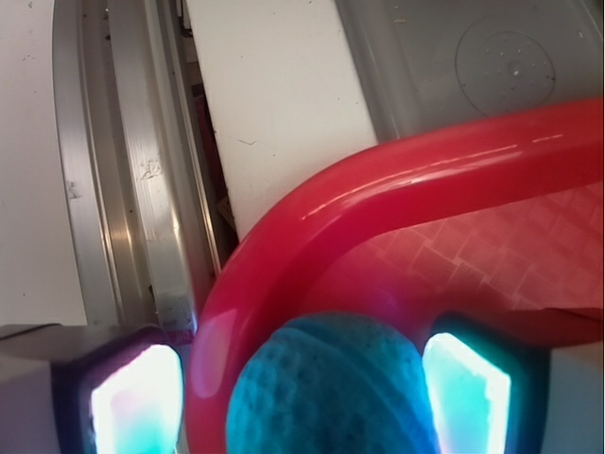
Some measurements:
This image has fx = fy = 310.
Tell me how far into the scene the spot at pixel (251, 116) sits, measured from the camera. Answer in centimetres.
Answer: ~9.1 centimetres.
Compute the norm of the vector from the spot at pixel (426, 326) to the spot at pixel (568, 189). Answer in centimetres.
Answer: ~5.1 centimetres.
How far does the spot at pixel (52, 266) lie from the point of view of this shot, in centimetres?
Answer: ~10.6 centimetres.
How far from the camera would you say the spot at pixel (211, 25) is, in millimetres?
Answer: ~94 millimetres.
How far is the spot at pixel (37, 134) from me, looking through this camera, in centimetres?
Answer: ~11.1 centimetres.
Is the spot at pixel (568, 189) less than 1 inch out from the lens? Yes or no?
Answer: No.
